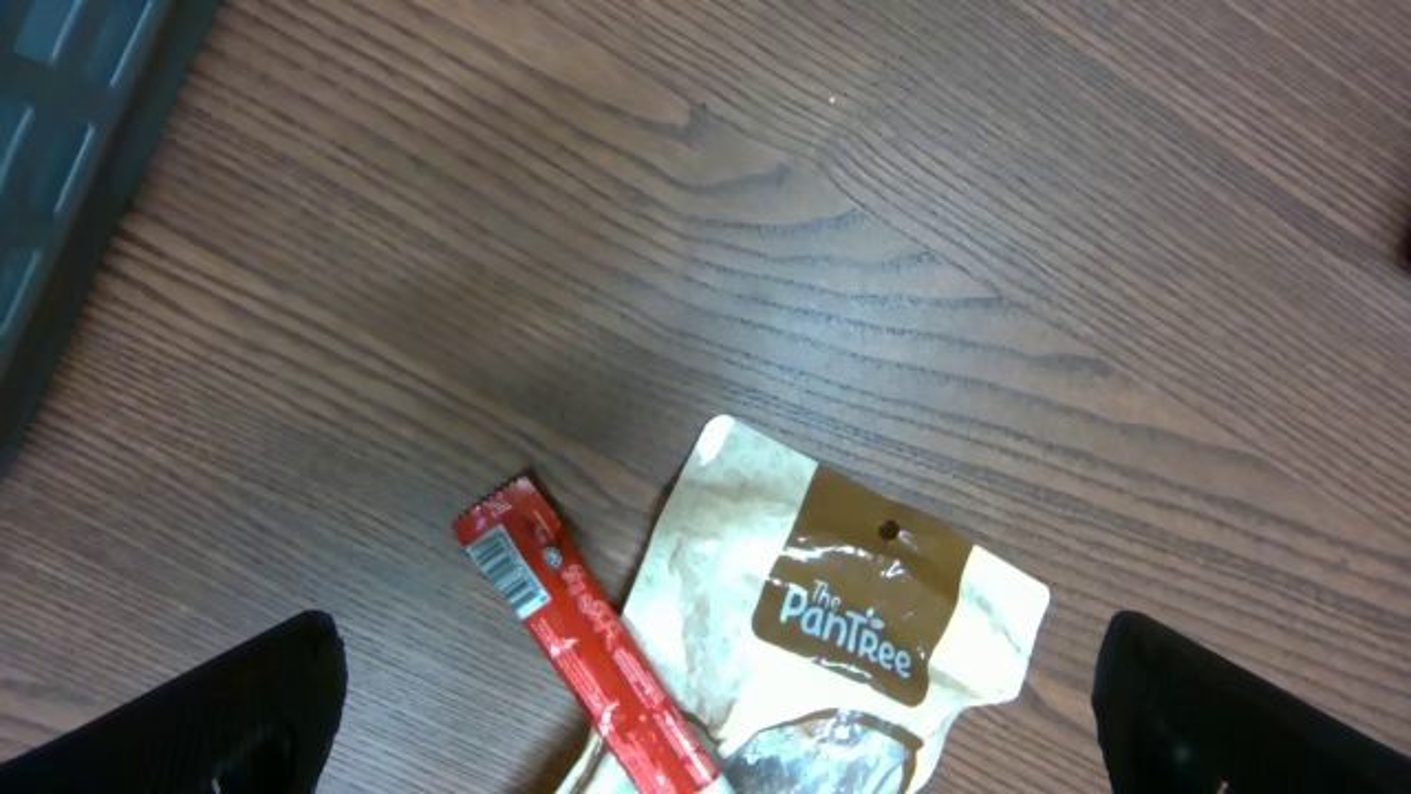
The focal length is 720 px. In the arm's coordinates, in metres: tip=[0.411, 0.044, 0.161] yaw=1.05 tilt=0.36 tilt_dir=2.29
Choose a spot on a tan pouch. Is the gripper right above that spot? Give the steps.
Tan pouch: pixel (825, 618)
Where the gripper would land: (648, 440)
Error right in the picture ≈ 0.062 m
Error up in the picture ≈ -0.061 m
Picture right, in the arm's axes = (cos(yaw), sin(yaw)) = (cos(1.05), sin(1.05)) = (0.498, 0.867)
Picture up, in the arm's axes = (-sin(yaw), cos(yaw)) = (-0.867, 0.498)
Move = error right × picture right + error up × picture up = 0.062 × (0.498, 0.867) + (-0.061) × (-0.867, 0.498) = (0.084, 0.023) m
Goal = tip + move = (0.411, 0.044) + (0.084, 0.023) = (0.495, 0.067) m
Length of the move = √(0.084² + 0.023²) = 0.087 m
Lined up (within 0.02 m)? 0.087 ≥ 0.02, so no
